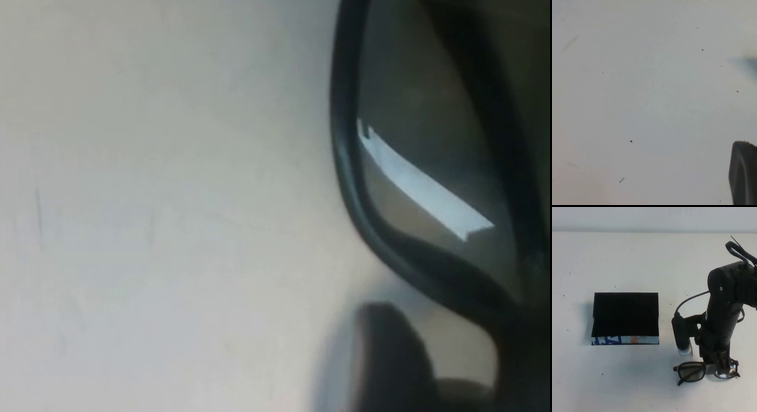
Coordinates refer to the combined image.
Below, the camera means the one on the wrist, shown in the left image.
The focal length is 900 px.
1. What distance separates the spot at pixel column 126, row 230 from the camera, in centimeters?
16 cm
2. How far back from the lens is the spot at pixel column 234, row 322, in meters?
0.17 m
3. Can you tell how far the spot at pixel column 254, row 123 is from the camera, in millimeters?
153 mm
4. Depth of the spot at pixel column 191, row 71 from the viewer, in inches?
6 in
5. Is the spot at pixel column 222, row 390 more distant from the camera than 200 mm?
Nope
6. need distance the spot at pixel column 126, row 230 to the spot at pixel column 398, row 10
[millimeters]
61 mm
